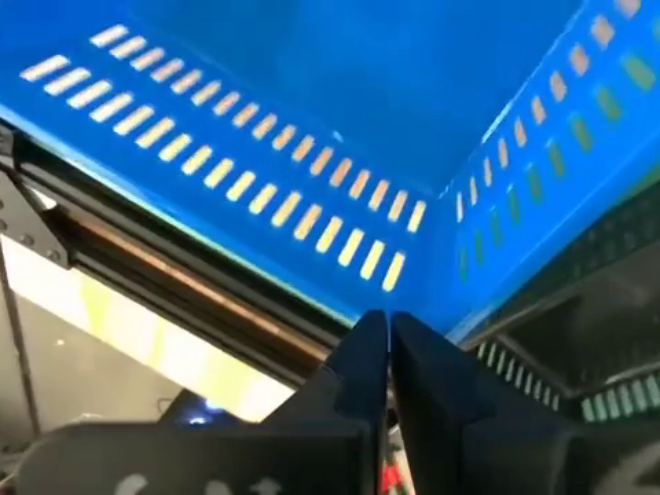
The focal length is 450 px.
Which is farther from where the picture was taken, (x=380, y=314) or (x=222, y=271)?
(x=222, y=271)

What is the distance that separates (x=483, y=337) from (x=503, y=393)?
0.173 metres

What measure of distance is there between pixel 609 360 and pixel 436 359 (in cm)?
18.5

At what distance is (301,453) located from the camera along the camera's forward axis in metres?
0.035

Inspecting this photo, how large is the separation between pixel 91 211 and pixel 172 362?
128 millimetres

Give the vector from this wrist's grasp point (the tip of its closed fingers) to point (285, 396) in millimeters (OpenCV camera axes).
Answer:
(-44, 79, 186)

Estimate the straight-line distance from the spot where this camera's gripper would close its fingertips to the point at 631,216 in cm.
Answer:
12.6

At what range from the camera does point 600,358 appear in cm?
21.4

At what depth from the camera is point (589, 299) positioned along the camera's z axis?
198 mm

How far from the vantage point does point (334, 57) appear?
0.572ft

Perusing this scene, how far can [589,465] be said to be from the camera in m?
0.035

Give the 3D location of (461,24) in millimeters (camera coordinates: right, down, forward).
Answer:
(46, -79, 156)

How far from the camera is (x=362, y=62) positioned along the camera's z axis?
0.566 feet

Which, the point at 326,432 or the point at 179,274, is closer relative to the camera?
the point at 326,432

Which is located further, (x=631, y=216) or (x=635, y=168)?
(x=631, y=216)

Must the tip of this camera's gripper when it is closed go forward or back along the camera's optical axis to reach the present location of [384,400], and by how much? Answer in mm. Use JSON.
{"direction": "back", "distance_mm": 44}

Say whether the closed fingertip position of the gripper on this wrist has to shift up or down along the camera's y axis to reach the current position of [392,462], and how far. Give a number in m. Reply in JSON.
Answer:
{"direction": "down", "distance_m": 0.116}

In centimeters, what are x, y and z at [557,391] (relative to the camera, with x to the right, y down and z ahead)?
(12.2, 7.7, 23.2)

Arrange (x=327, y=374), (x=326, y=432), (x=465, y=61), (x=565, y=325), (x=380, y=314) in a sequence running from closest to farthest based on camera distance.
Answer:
(x=326, y=432), (x=327, y=374), (x=380, y=314), (x=465, y=61), (x=565, y=325)

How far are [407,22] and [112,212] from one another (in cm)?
19.1

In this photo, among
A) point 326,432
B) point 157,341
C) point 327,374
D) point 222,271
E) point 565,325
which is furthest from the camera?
point 157,341

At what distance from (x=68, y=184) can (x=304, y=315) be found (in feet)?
0.506

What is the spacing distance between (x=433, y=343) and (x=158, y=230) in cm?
21.4

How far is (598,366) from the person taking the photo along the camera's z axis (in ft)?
0.711

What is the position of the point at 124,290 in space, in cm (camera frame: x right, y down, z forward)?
(-13.2, 2.8, 29.1)

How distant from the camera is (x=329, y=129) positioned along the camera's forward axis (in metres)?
0.193

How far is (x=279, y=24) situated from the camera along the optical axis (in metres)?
0.176
